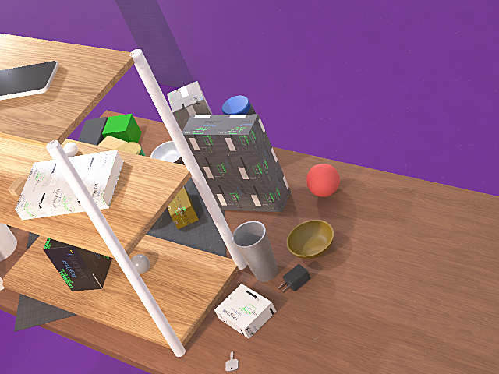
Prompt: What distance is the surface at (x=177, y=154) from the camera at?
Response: It's about 7.5 feet away.

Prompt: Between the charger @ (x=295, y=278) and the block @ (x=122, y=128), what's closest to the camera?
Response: The charger, it seems.

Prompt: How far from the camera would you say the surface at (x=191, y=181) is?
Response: Roughly 7.2 feet.

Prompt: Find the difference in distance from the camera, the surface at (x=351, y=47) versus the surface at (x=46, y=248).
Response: About 5.4 feet further away.

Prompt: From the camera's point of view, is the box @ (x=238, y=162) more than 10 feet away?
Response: no

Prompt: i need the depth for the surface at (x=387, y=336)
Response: Looks like 5.7 feet.

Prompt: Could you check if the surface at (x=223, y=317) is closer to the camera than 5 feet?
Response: no

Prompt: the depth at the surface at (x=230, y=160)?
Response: The camera is 6.5 feet from the surface at (x=230, y=160).

